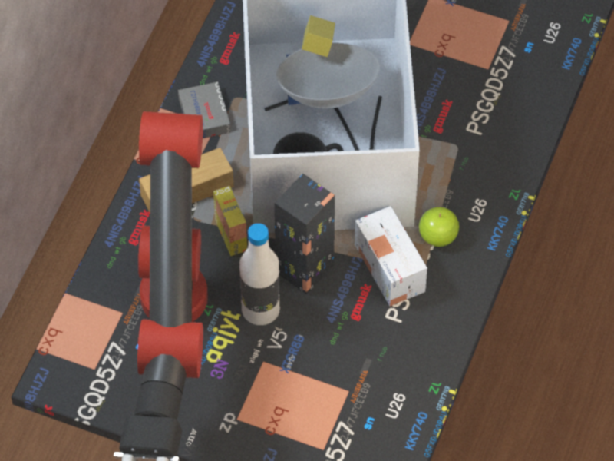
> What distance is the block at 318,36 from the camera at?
3.93m
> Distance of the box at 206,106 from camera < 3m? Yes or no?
No
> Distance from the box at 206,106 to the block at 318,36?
0.23m
